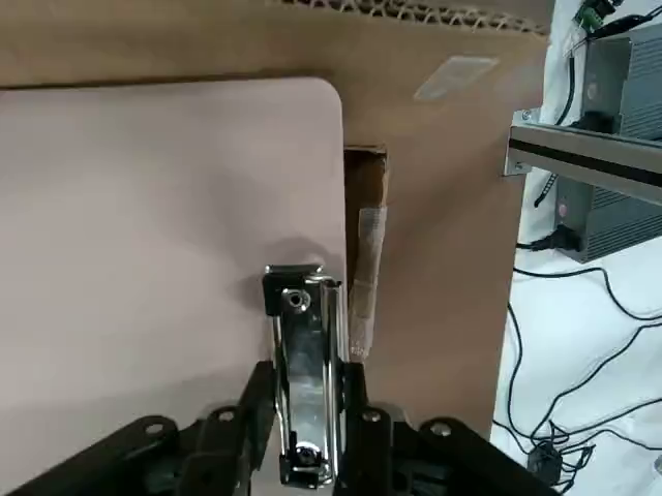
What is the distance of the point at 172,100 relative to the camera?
128mm

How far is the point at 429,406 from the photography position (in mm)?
626

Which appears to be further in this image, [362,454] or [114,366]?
[114,366]

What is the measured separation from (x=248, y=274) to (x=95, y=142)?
2.61 inches

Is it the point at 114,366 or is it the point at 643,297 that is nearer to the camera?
the point at 114,366

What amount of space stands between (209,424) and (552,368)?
28.36 inches

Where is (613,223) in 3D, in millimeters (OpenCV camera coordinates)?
(356, -38, 503)

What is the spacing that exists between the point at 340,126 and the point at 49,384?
0.145 metres

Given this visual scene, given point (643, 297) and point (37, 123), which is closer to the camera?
point (37, 123)

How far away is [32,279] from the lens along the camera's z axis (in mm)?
141

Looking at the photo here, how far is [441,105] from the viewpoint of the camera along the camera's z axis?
43.3 centimetres

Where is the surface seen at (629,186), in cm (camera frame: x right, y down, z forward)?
(24.9, -5.7, 33.4)

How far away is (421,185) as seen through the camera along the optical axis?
46.6cm

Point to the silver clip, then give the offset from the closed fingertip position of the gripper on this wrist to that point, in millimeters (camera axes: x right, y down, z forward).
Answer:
(302, 352), offset (-2, -16, -14)

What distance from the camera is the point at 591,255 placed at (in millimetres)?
515

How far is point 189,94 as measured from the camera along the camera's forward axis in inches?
5.06

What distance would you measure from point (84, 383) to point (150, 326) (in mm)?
37

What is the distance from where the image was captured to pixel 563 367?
0.686 m
